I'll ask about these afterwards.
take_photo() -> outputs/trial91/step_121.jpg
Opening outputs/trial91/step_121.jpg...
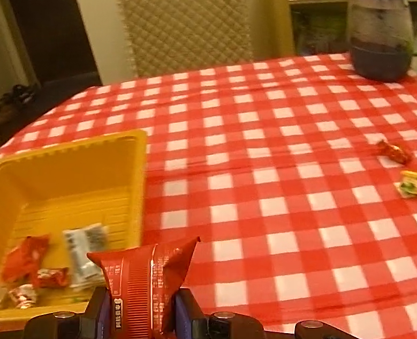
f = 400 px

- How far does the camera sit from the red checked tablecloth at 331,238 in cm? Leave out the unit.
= 38.5
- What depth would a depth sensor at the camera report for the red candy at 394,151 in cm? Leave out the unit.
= 46.5
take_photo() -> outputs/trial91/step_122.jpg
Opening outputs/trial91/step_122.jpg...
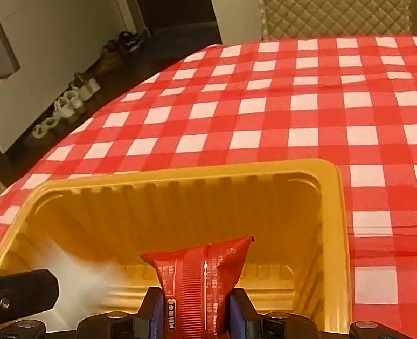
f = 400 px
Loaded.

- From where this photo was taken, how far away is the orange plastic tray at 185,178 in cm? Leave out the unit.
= 24.7
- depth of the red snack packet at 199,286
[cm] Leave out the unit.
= 13.4
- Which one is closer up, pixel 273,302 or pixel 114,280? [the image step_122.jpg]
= pixel 273,302
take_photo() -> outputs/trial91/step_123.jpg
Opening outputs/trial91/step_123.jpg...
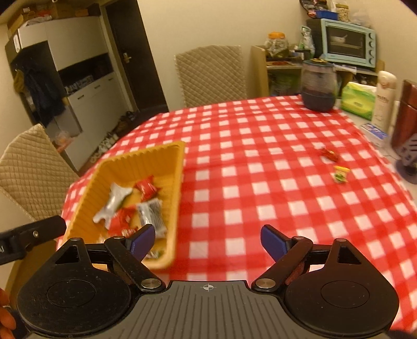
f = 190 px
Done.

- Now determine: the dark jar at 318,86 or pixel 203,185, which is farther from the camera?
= dark jar at 318,86
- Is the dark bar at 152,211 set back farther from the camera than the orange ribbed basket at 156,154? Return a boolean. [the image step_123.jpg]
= false
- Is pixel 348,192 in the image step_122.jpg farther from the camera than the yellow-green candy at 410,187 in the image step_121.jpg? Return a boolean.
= false
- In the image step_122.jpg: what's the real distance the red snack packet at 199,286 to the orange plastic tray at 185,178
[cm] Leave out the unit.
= 11.8
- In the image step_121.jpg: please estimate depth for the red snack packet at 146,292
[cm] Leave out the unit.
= 12.8
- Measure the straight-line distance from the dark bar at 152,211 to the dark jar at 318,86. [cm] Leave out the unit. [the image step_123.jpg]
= 57.2
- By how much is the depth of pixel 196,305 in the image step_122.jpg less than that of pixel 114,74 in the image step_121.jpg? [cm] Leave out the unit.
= 150.8
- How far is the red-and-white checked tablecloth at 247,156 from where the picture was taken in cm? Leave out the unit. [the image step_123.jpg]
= 41.8
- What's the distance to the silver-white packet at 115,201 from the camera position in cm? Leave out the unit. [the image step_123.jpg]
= 36.8
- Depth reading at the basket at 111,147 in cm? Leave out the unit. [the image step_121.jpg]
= 48.4
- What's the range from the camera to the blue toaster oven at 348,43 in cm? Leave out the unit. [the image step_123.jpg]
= 77.5
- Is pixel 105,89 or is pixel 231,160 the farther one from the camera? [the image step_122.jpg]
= pixel 105,89
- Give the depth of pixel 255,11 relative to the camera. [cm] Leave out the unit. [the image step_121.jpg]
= 147.4
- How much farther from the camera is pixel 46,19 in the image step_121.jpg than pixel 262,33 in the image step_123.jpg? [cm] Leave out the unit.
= 194.4
